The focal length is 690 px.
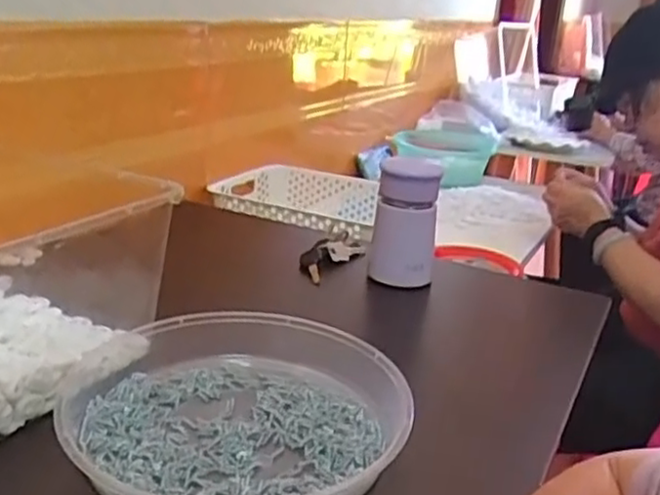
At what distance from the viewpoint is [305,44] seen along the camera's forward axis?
132.7 centimetres

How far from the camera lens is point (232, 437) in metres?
0.471

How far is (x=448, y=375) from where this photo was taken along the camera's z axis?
871mm

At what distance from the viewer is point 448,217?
140.3 cm

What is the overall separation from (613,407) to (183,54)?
0.834 m

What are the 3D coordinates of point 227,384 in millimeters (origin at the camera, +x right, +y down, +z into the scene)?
(-81, 108, 546)

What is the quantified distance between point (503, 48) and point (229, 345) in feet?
5.979

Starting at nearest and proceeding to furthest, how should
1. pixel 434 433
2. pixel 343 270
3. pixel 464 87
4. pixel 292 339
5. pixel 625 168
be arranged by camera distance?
pixel 292 339 → pixel 343 270 → pixel 434 433 → pixel 625 168 → pixel 464 87

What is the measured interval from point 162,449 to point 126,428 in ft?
0.122

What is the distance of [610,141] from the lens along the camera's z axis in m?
1.795

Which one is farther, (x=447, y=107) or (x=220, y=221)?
(x=447, y=107)

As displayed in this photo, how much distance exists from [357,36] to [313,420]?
3.996 ft

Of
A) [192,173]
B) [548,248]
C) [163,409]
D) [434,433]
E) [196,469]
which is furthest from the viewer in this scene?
[548,248]

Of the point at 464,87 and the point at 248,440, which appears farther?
the point at 464,87

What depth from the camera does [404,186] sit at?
72.7 cm

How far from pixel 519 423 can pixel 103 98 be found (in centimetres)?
68.5

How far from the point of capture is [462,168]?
1.644 meters

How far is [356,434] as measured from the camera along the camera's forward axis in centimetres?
48.1

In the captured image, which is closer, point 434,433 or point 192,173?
point 434,433

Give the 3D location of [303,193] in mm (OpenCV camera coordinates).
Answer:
(-49, -98, 1257)

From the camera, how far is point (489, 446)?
3.074 feet

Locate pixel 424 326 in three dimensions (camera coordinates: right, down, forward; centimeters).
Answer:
(11.2, 9.4, 81.6)

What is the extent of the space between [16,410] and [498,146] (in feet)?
4.946
